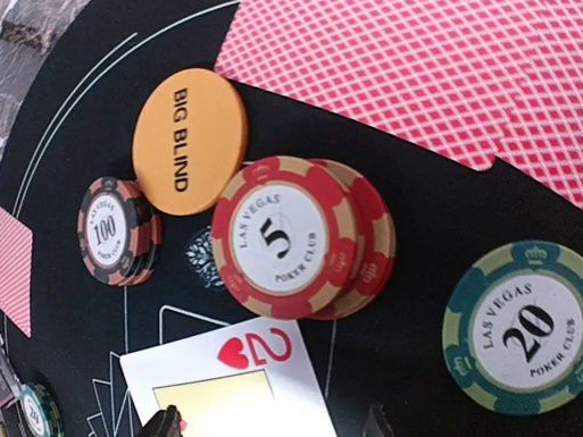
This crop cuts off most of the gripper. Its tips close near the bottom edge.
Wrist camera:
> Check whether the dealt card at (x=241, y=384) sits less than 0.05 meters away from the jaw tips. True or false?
true
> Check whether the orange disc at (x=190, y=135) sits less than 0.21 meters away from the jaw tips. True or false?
true
